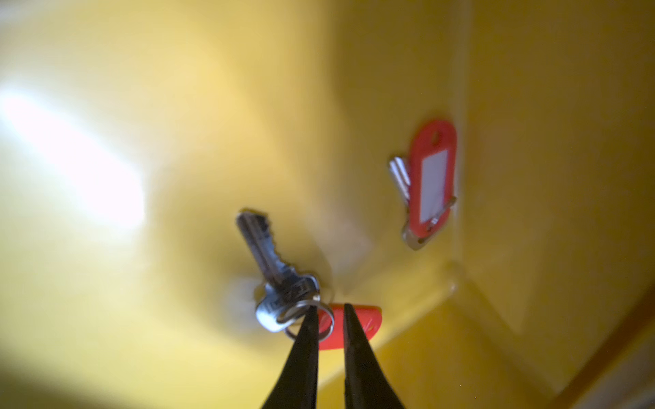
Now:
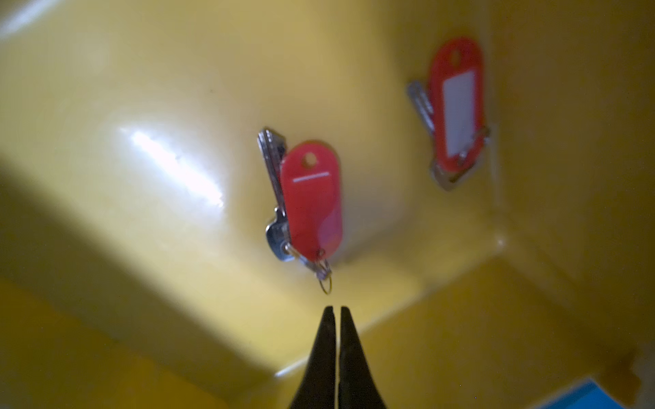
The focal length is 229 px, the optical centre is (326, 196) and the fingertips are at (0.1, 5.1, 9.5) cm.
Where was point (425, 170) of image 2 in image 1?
[397, 232]
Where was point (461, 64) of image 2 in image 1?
[438, 144]
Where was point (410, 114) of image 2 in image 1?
[388, 183]
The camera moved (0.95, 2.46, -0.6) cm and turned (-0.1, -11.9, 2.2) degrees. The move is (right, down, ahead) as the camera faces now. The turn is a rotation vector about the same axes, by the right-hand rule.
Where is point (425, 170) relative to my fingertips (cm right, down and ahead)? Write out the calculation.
Match in image 1: (397, 232)
Lens distortion: small
With the camera's turn undone = (397, 232) rotated by (0.1, 11.9, -2.2) degrees = (455, 231)
Disparity in y = 231 − 170 = 61 px
Pixels from centre = 231 − 196 = 35 px
Depth = (focal length × move down − pixels from centre × move ahead) / disparity = (229 × 2.46 − 35 × (-0.6)) / 61 = (563.34 − (-21)) / 61 = 584.34 / 61 = 9.6 cm
Right of the camera = (x − centre x) × depth / focal length = (425 − 326) × 9.6 / 229 = 4.2 cm
Down from the camera = (y − centre y) × depth / focal length = (170 − 196) × 9.6 / 229 = -1.1 cm
From the fingertips = (right, down, depth) − fingertips = (4.2, -1.1, 9.6) − (0.1, 5.1, 9.5) = (4.1, -6.2, 0.1) cm
Between the fingers? no
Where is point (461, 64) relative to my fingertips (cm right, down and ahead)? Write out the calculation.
Match in image 1: (438, 144)
Lens distortion: small, but non-square pixels can throw off triangulation
Depth by eye ≈ 8.5 cm
Right of the camera ≈ 5.0 cm
Down from the camera ≈ -4.5 cm
From the fingertips = (right, down, depth) − fingertips = (5.0, -4.5, 8.5) − (0.1, 5.1, 9.5) = (4.9, -9.6, -1.0) cm
Between the fingers? no
